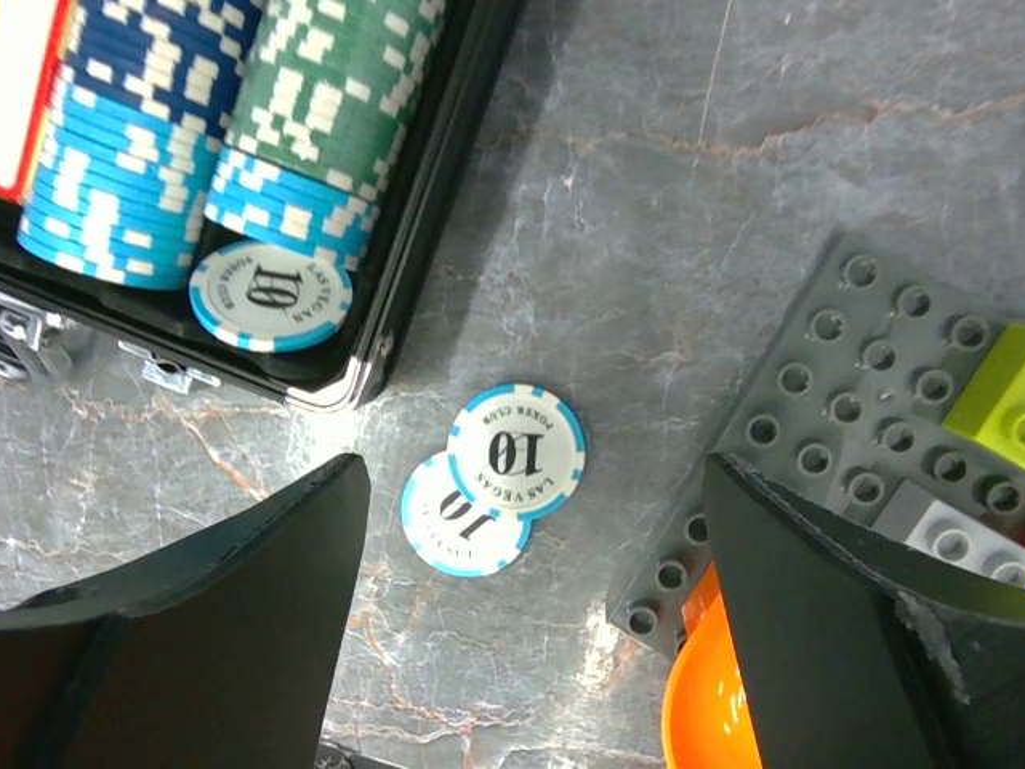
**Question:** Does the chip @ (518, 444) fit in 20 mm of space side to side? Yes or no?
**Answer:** no

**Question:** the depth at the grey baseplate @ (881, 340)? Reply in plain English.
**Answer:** About 178 mm from the camera.

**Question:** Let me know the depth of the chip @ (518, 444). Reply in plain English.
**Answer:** It's about 201 mm away.

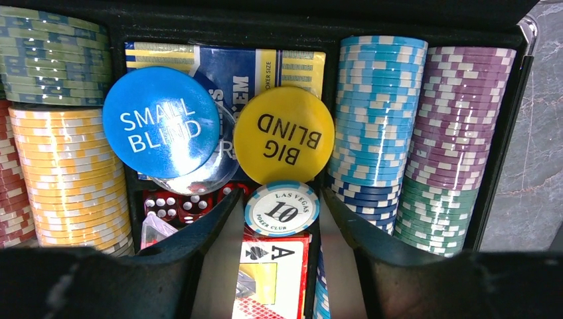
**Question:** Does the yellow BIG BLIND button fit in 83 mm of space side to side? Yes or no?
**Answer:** yes

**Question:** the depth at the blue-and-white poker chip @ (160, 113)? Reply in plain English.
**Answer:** About 124 mm from the camera.

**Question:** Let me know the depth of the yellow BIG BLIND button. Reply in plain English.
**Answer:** It's about 135 mm away.

